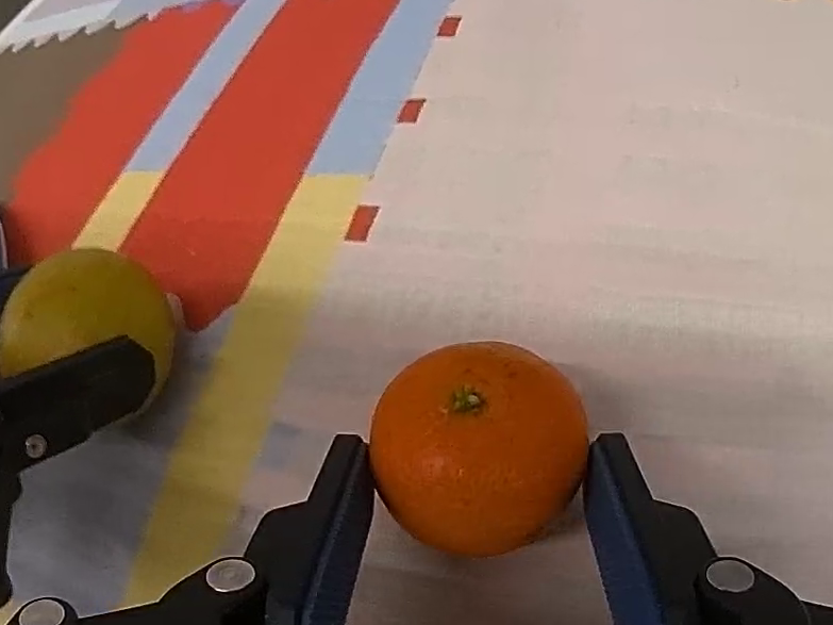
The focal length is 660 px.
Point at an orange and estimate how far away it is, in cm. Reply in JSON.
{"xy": [479, 448], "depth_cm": 10.6}
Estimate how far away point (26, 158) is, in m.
0.26
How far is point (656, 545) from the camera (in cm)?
8.4
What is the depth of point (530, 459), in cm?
10.7
